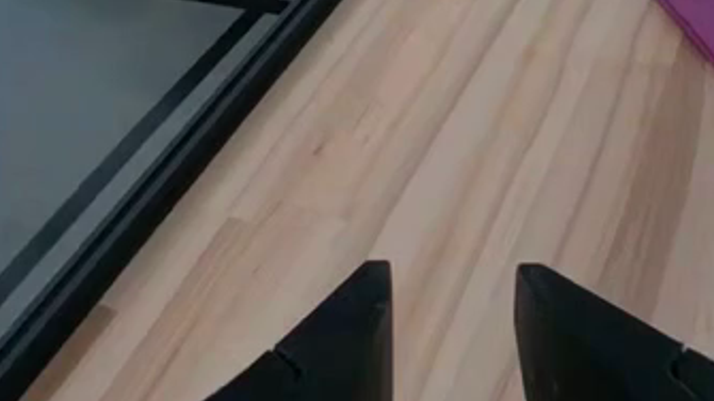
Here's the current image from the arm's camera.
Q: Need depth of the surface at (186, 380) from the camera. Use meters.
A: Approximately 0.344 m.
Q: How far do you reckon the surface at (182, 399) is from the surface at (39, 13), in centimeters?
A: Estimated: 233.3 cm.
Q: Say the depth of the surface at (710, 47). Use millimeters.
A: Around 404 mm.
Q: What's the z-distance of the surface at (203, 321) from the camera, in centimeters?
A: Its depth is about 36.6 cm.
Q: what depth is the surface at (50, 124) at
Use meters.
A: Somewhere near 1.922 m.
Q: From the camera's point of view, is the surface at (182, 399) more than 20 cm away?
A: Yes.
